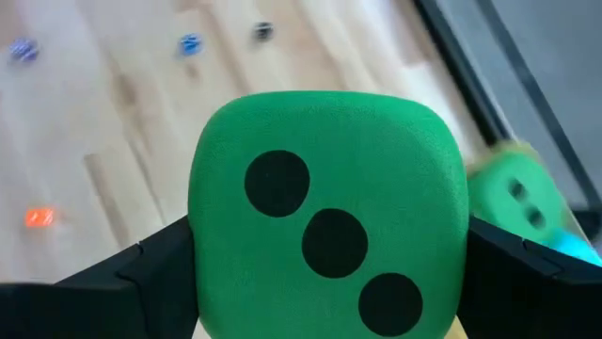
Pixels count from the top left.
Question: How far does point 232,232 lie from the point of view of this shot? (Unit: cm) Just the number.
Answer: 8.1

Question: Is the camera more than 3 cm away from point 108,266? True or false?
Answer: true

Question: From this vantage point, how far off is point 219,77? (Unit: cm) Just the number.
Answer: 32.2

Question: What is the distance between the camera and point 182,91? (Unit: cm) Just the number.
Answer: 31.3

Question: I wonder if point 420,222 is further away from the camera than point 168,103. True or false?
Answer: false

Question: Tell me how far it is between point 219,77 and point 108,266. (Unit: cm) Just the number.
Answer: 28.7

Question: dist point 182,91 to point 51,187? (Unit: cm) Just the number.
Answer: 14.9

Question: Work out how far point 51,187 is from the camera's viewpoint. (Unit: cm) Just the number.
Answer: 27.9

